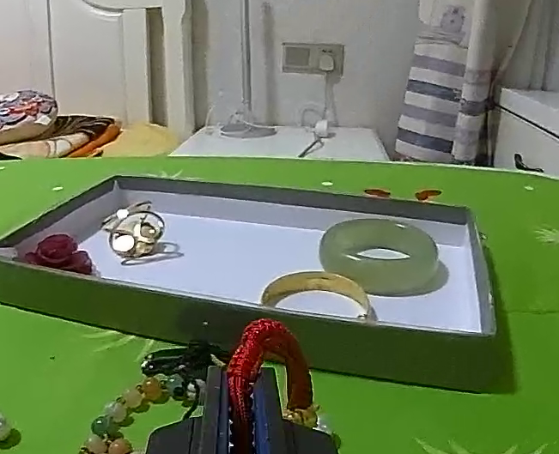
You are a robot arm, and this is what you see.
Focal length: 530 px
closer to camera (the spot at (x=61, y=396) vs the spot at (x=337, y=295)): spot at (x=61, y=396)
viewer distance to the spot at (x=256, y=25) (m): 1.455
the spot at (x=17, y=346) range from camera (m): 0.259
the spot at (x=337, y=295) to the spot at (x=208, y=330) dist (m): 0.089
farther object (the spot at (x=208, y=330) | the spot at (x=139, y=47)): spot at (x=139, y=47)
